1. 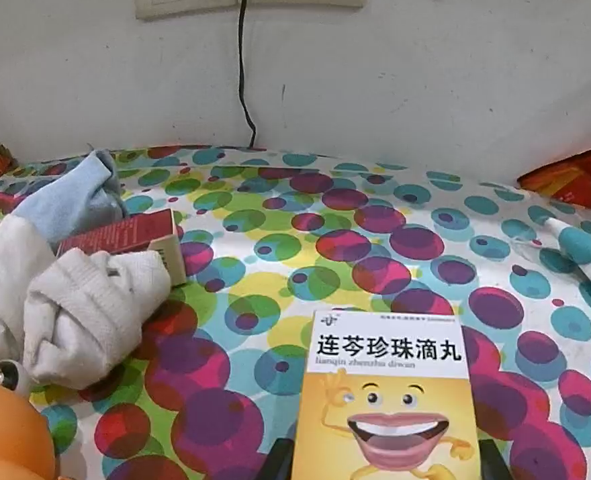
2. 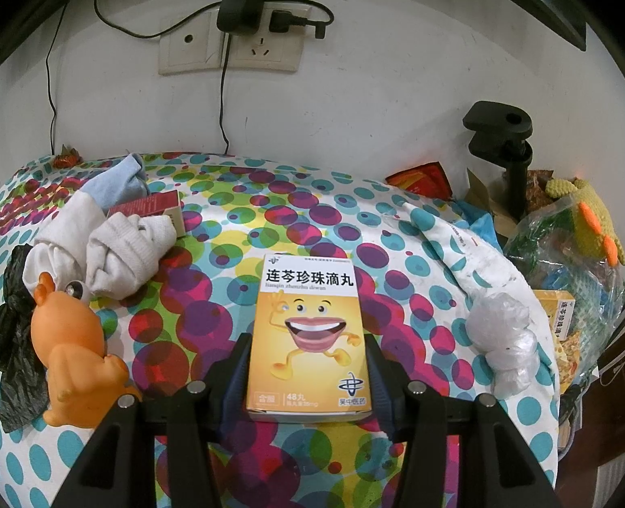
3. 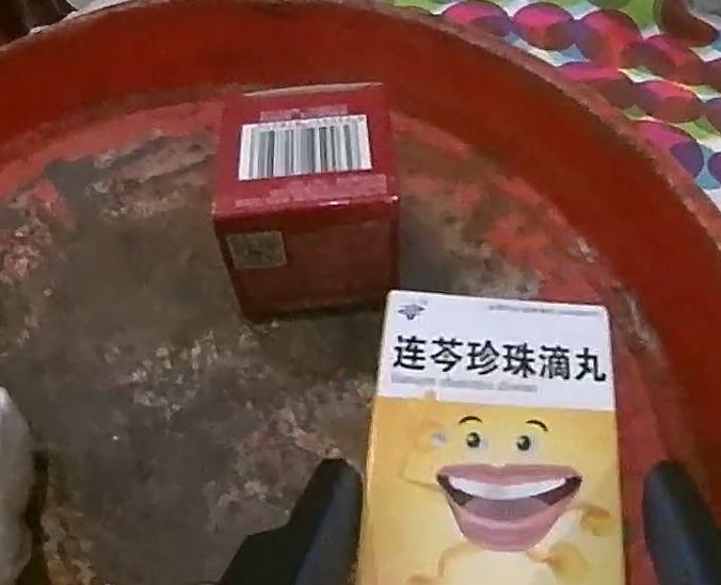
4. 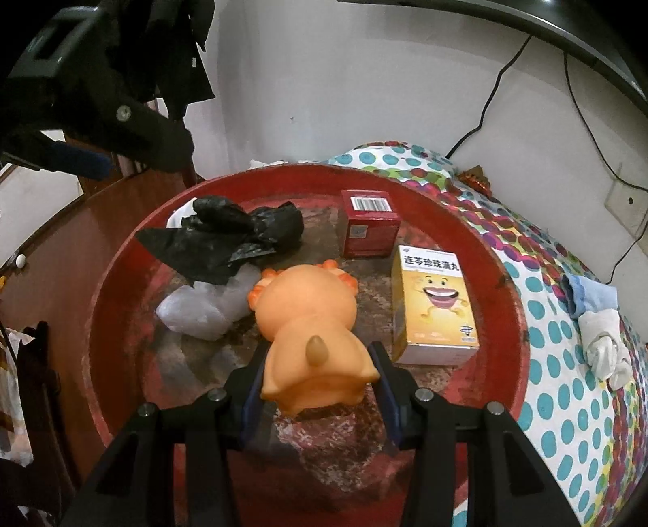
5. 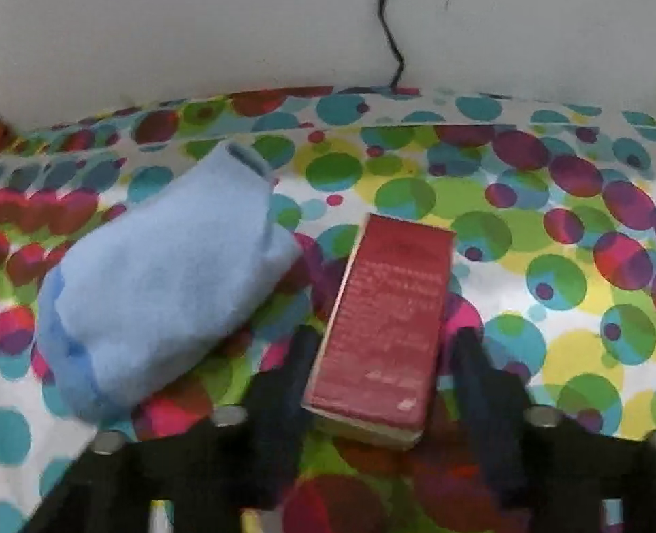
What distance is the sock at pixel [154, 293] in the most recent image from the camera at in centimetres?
Roughly 10.7 centimetres
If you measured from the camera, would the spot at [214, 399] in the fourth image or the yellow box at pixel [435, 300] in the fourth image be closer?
The spot at [214, 399] in the fourth image
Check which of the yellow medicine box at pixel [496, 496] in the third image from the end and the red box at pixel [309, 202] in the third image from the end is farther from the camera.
The red box
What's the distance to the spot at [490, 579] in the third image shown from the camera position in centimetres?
Roughly 11.0 centimetres
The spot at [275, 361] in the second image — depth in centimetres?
Roughly 9.8 centimetres
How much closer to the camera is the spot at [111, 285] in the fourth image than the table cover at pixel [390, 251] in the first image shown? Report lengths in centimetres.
7.0 centimetres
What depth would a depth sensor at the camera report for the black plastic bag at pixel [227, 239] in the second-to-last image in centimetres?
Roughly 14.8 centimetres
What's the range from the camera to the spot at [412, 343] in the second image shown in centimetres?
Roughly 14.5 centimetres
